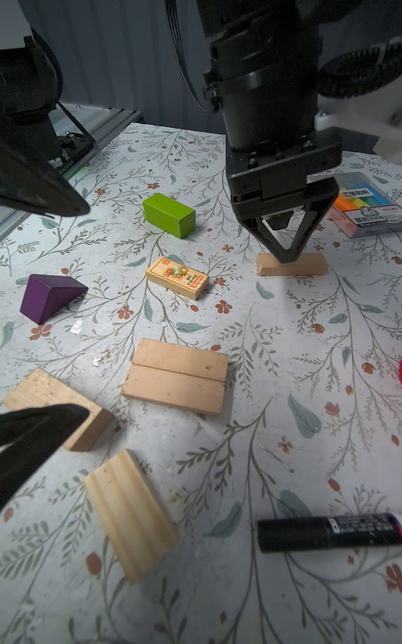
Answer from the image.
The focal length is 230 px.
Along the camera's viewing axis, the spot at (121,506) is 138 millimetres out.
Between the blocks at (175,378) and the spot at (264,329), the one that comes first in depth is the blocks at (175,378).
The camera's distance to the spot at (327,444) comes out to 174 millimetres.
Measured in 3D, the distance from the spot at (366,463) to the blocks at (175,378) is 149 millimetres.
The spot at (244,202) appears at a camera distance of 160 millimetres.
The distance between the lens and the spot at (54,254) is 273 millimetres.
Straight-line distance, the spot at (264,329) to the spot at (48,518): 207 millimetres.
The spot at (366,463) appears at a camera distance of 169 millimetres.
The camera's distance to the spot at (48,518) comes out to 144 millimetres.
